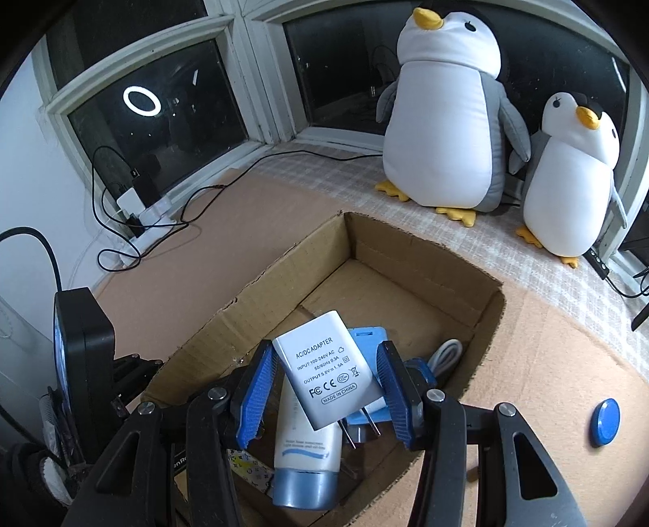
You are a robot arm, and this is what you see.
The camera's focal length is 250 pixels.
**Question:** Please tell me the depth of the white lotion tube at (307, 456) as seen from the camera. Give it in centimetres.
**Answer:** 13.2 centimetres

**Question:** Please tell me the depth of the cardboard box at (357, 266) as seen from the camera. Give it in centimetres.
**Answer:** 26.1 centimetres

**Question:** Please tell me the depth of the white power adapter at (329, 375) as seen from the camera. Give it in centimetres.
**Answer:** 10.3 centimetres

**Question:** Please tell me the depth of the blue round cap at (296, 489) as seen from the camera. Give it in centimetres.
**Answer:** 11.7 centimetres

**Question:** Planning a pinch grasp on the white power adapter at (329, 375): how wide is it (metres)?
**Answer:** 0.034 metres

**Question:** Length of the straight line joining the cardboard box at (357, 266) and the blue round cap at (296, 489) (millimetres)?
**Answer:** 212 millimetres

